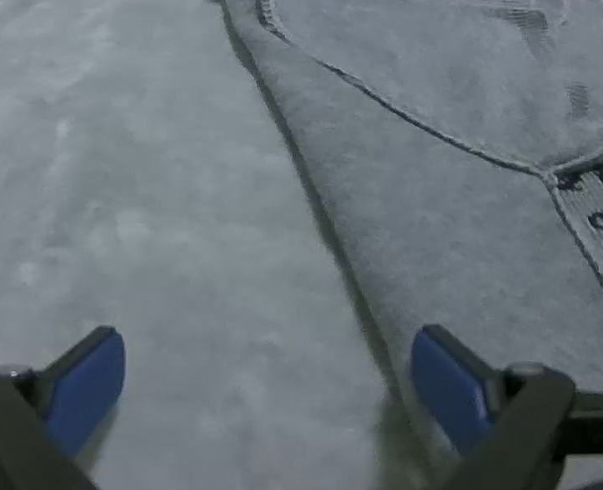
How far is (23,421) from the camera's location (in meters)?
0.078

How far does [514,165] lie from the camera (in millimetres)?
253

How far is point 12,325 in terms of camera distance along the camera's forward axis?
0.173 meters

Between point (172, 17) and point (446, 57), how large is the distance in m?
0.156

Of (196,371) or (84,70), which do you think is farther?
(84,70)

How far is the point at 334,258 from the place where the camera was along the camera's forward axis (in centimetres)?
21.0

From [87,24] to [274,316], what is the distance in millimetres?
225

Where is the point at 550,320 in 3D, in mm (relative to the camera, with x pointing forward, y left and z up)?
(196, -83, -27)

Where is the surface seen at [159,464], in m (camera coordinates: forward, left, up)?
(0.148, 0.035, -0.057)

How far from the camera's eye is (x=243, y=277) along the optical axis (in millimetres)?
199

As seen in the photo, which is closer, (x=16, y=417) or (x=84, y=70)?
(x=16, y=417)

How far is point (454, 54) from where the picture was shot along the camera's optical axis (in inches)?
12.65

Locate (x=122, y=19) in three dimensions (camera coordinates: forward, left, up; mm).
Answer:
(325, 102, 127)

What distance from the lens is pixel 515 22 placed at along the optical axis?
14.16 inches

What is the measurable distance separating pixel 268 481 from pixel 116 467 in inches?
1.52

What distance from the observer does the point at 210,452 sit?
153 mm

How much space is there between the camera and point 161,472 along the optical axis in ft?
0.481

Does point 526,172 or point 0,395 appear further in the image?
point 526,172

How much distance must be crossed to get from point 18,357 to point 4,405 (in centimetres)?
9.2

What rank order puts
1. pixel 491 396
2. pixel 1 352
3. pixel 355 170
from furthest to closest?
pixel 355 170, pixel 1 352, pixel 491 396

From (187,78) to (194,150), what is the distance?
0.058 m

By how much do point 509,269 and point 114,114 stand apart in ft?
0.575

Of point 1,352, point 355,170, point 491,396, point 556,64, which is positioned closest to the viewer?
point 491,396
